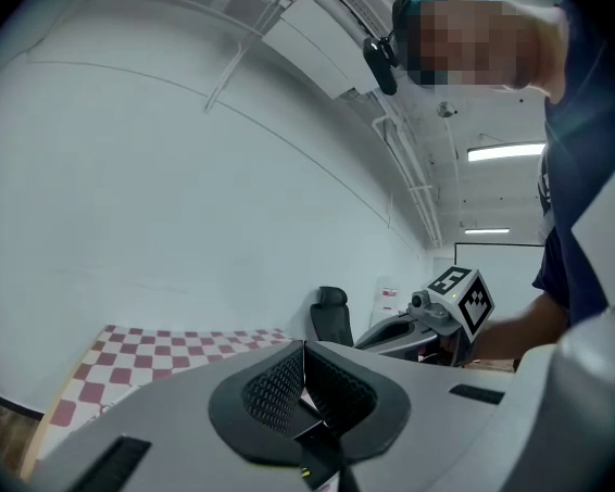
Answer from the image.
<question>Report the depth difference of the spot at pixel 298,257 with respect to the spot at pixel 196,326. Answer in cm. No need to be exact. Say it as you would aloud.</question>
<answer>Forty-nine centimetres</answer>
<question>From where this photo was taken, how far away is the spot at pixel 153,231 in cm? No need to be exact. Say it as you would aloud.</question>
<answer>Sixty-one centimetres</answer>
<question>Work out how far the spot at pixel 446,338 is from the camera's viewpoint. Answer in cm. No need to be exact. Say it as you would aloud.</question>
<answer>Fourteen centimetres</answer>
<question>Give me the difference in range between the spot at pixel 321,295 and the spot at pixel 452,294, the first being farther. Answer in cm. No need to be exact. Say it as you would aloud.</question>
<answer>One hundred nine centimetres</answer>
